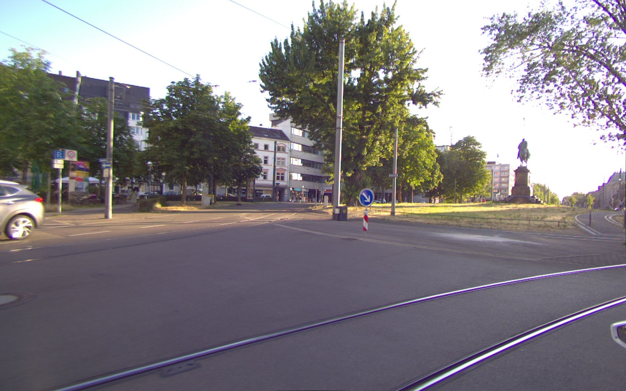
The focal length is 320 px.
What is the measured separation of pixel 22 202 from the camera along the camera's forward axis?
9.39 m

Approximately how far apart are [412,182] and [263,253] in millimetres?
56869

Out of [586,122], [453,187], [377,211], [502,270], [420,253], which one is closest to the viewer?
[502,270]

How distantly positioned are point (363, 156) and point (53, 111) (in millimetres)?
25002

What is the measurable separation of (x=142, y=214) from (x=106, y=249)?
13353mm

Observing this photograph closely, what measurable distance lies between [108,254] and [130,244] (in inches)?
53.7

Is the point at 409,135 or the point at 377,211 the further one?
the point at 409,135

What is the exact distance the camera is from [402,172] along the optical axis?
2042 inches

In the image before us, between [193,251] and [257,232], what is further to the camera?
[257,232]

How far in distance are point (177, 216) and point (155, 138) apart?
1289 cm

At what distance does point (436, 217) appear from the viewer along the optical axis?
904 inches

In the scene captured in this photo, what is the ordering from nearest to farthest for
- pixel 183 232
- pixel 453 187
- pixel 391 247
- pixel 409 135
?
pixel 391 247 < pixel 183 232 < pixel 409 135 < pixel 453 187

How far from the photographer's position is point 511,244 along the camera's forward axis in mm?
11132

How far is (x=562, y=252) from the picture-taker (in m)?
9.90

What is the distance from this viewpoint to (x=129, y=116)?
222 ft

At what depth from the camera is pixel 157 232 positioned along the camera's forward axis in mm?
11357

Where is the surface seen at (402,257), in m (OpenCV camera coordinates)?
(2.18, 1.43, 8.05)

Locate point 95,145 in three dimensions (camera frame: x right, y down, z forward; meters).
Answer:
(-21.09, -4.87, 30.81)

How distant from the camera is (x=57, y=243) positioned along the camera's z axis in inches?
337

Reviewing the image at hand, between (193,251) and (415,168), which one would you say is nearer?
(193,251)

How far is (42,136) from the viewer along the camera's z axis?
1967cm

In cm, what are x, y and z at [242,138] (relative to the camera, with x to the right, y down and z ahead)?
(-885, -688, 3894)

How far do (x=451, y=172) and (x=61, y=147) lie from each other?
72.8 meters
